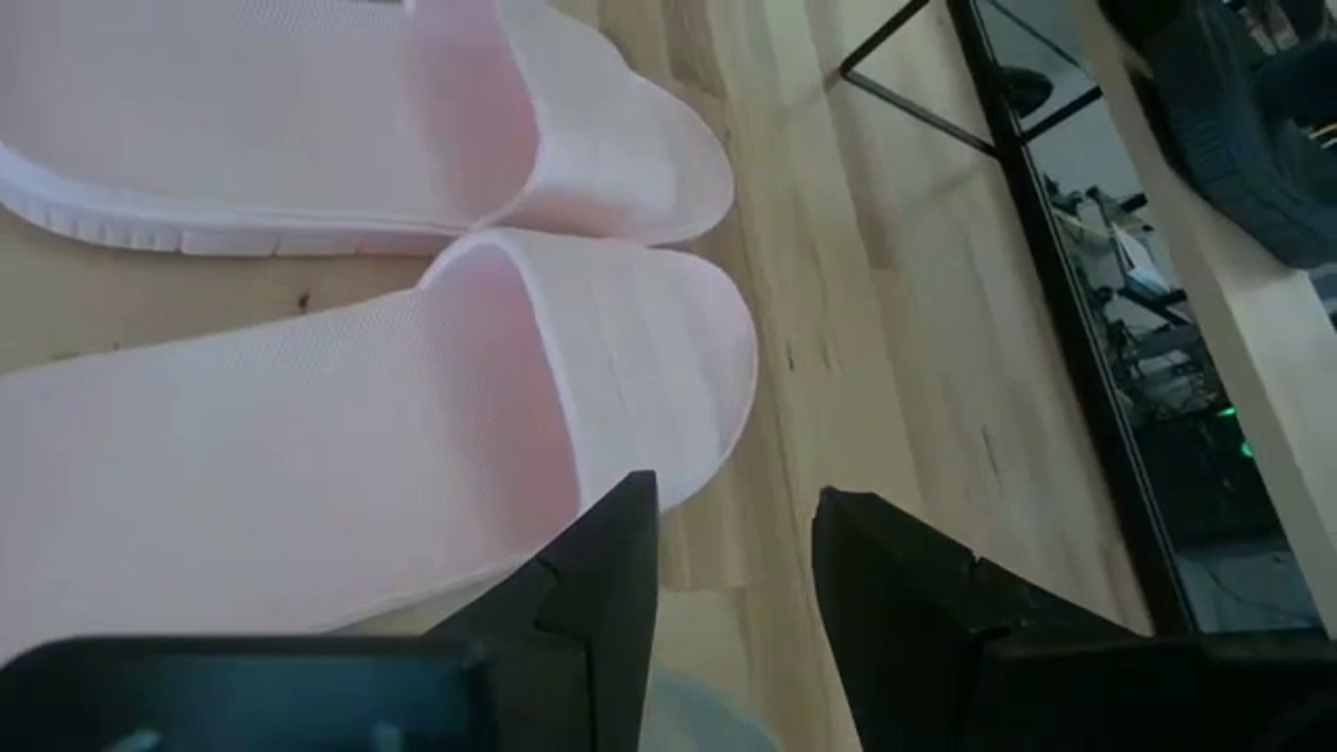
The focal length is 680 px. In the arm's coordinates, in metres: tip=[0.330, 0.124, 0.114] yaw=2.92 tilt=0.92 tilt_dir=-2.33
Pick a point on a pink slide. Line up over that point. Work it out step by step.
Pink slide: pixel (272, 479)
Going straight down, the gripper lands at: (492, 568)
Offset right in the image ≈ -0.060 m
Offset up in the image ≈ 0.016 m
Image right, in the arm's axes = (cos(yaw), sin(yaw)) = (cos(2.92), sin(2.92)) = (-0.976, 0.220)
Image up, in the arm's axes = (-sin(yaw), cos(yaw)) = (-0.220, -0.976)
Move = offset right × image right + offset up × image up = -0.060 × (-0.976, 0.220) + 0.016 × (-0.220, -0.976) = (0.055, -0.029) m
New position = tip + move = (0.330, 0.124) + (0.055, -0.029) = (0.385, 0.095) m
Length of the move = √(0.055² + (-0.029)²) = 0.062 m
Lined up to begin with (within 0.02 m)? 0.062 ≥ 0.02, so no
